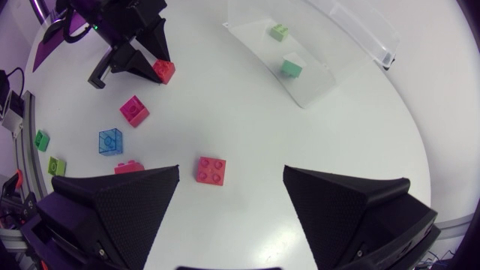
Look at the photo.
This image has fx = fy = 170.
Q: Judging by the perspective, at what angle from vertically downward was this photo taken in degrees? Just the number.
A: 21
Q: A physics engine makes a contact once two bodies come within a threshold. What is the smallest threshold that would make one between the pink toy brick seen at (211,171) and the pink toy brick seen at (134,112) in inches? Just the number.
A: 4
